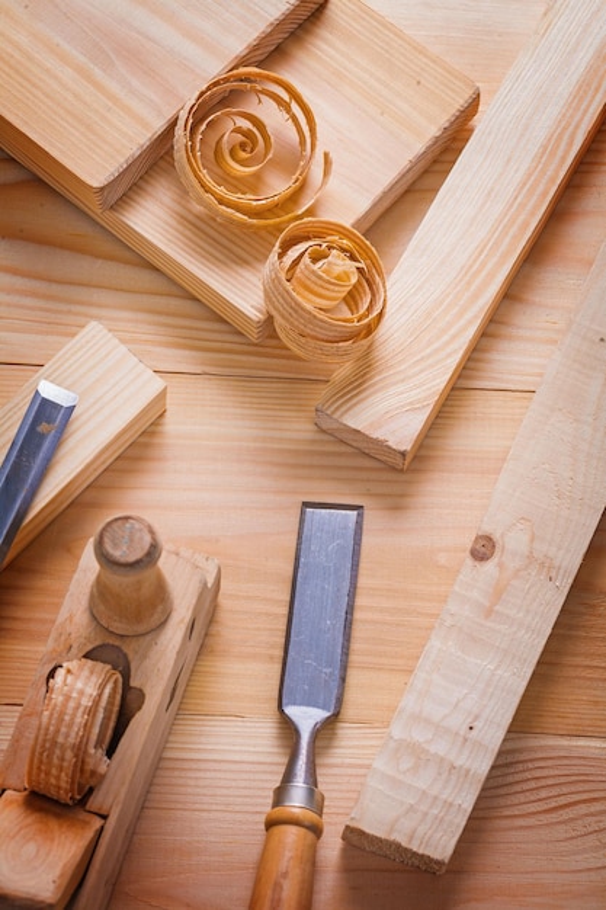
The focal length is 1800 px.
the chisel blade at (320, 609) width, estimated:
32 millimetres.
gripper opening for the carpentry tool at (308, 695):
30 millimetres.
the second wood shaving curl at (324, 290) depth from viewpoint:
974 millimetres.
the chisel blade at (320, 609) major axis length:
107 millimetres.
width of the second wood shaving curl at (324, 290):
66 millimetres.
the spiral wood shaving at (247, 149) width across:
82 millimetres.
